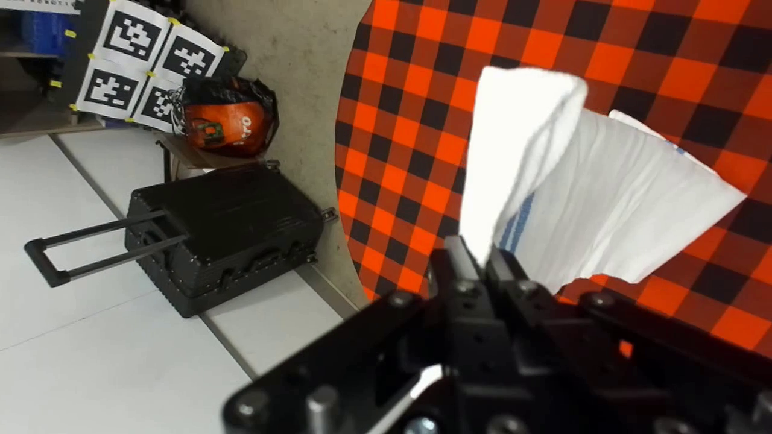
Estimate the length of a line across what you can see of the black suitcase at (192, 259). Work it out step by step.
Actual size ≈ 46.8 cm
Endpoints: (158, 184), (214, 307)
Size in pixels = √((214 - 158)² + (307 - 184)²) = 135 px
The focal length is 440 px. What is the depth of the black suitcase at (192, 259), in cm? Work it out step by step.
Distance = focal length · actual size / size in pixels = 440 · 46.8 / 135 = 152.5 cm
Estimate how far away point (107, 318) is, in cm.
140.5
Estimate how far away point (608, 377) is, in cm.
8.7
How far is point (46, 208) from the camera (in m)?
1.615
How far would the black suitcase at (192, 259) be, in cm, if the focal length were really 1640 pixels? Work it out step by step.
Distance = focal length · actual size / size in pixels = 1640 · 46.8 / 135 = 568.5 cm
